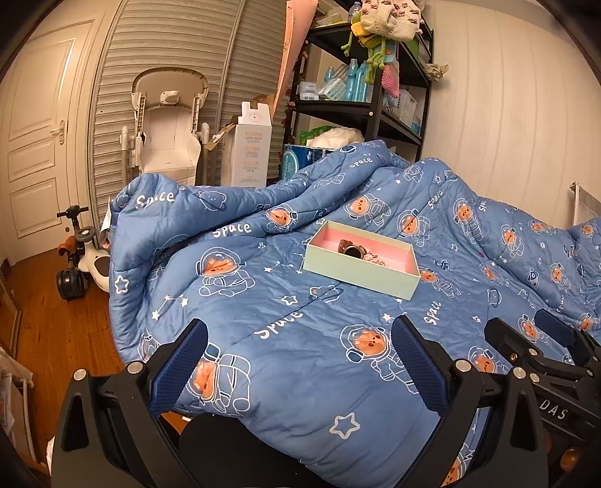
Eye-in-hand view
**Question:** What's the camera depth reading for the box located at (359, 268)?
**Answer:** 14.4 in

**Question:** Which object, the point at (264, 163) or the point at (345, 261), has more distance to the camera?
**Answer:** the point at (264, 163)

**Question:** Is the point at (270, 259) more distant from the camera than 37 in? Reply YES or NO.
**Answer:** NO

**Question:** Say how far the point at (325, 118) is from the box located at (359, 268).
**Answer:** 41.4 in

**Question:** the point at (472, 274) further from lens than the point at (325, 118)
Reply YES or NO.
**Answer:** NO

